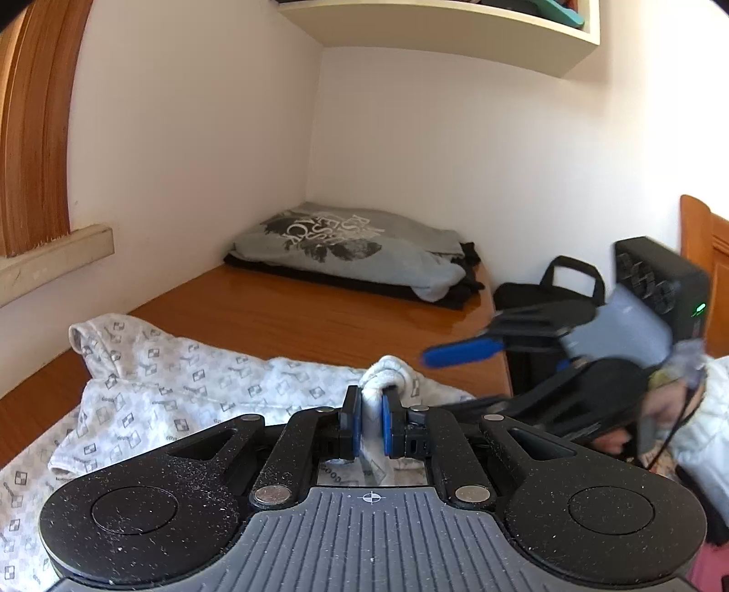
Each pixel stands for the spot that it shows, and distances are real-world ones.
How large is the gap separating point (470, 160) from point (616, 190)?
342 mm

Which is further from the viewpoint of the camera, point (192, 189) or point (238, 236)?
point (238, 236)

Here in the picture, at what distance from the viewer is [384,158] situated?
67.4 centimetres

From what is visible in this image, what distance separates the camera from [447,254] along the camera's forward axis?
0.581m

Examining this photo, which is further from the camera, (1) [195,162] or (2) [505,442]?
(1) [195,162]

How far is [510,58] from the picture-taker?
19.25 inches

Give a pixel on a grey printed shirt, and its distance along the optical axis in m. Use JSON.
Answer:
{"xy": [355, 255], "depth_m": 0.472}

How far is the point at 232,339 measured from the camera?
313mm

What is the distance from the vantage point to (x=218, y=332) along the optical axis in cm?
31.8

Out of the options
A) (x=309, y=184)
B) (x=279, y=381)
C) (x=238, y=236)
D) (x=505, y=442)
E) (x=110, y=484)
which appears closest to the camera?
(x=110, y=484)

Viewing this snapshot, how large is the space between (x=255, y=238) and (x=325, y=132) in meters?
0.344

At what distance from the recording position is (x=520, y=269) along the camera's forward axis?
703 mm

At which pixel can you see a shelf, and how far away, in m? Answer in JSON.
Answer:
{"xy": [455, 37], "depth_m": 0.458}

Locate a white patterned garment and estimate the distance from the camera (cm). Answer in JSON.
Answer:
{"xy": [182, 386], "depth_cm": 21.1}

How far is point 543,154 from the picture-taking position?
0.591m

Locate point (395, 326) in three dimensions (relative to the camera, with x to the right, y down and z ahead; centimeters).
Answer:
(2.6, 1.8, 38.0)

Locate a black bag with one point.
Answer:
(546, 296)

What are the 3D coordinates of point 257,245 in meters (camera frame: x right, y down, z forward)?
(-0.172, -0.097, 0.482)

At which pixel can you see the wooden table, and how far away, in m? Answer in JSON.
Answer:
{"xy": [295, 318], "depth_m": 0.367}

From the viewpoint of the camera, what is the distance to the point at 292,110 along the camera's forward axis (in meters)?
0.573

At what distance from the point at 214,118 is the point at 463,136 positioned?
479 mm

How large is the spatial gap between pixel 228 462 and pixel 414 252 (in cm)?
43.1
